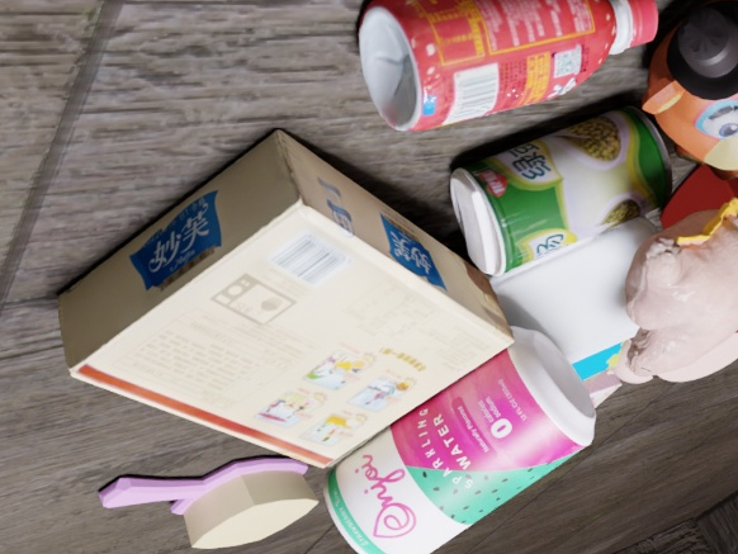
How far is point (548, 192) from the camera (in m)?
0.661
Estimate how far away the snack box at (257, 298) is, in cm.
64.0
